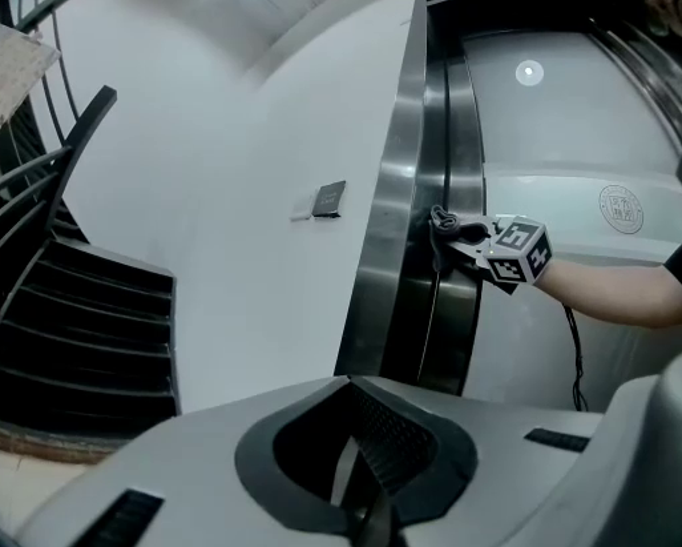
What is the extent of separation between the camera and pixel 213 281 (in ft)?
2.706

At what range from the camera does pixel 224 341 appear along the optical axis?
2.204 feet

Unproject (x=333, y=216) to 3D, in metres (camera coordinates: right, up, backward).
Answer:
(-0.019, 0.135, -0.462)

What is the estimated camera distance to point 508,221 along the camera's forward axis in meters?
0.248

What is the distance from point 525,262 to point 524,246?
21mm

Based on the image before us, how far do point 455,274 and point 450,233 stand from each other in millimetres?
113

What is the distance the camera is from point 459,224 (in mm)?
336

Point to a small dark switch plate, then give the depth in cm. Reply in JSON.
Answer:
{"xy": [327, 197], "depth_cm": 48.2}

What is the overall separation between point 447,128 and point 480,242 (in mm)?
425

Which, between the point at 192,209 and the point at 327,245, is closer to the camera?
the point at 327,245

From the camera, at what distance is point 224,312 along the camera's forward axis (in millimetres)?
715

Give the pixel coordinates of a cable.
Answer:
(578,358)

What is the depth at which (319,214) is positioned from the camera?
1.591 ft

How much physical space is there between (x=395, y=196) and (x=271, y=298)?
0.409 m

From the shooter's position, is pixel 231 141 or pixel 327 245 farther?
pixel 231 141

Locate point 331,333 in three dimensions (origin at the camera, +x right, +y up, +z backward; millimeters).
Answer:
(-18, -115, -376)

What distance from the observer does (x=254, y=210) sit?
0.715m

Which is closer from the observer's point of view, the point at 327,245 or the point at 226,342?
the point at 327,245

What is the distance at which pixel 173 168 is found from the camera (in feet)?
4.658
